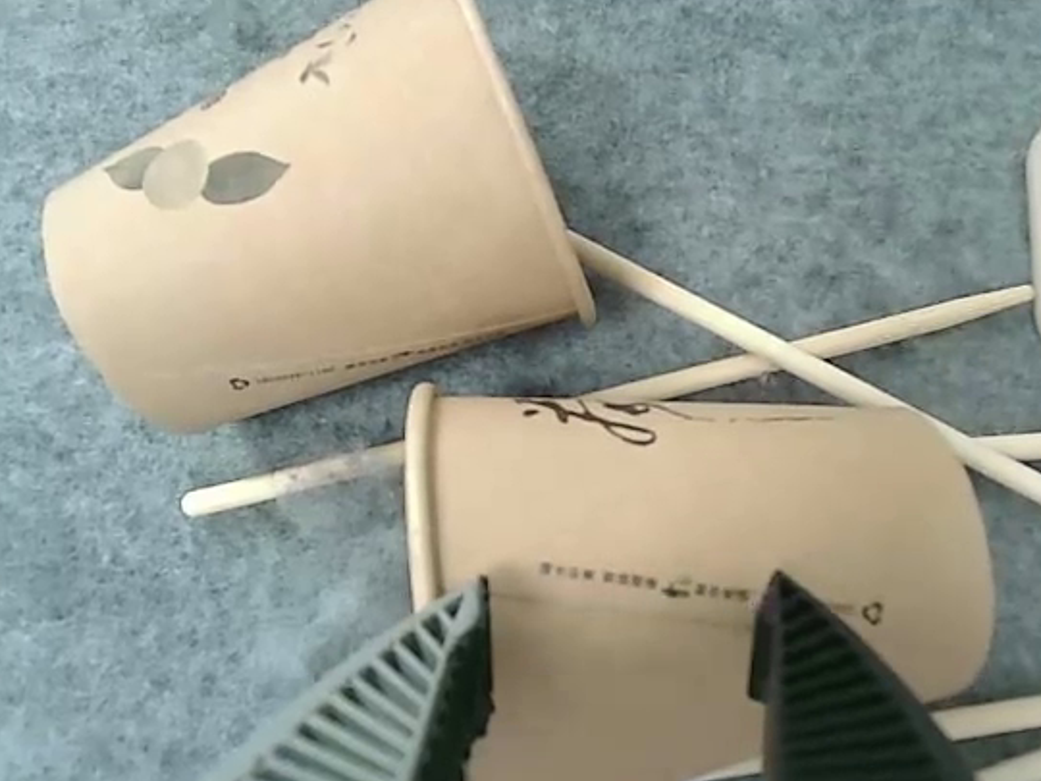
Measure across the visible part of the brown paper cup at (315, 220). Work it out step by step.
Real size ≈ 8.7 cm
Endpoints: (62, 312), (530, 143)
Size in the image = √((530 - 62)² + (312 - 143)²) = 498 px
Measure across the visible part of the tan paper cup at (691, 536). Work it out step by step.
Real size ≈ 6.1 cm
Endpoints: (654, 403), (753, 755)
Size in the image = √((753 - 654)² + (755 - 403)²) = 366 px
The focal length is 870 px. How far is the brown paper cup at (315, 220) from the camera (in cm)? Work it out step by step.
Distance from the camera = focal length · real size / size in the image = 870 · 8.7 / 498 = 15.2 cm
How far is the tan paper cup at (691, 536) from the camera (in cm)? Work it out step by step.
Distance from the camera = focal length · real size / size in the image = 870 · 6.1 / 366 = 14.5 cm
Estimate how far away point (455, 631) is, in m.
0.109
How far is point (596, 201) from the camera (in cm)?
19.8
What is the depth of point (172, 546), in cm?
18.2
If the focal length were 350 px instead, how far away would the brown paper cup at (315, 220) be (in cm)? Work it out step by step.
Distance from the camera = focal length · real size / size in the image = 350 · 8.7 / 498 = 6.1 cm
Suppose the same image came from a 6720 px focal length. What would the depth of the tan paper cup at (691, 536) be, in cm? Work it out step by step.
Distance from the camera = focal length · real size / size in the image = 6720 · 6.1 / 366 = 112.0 cm
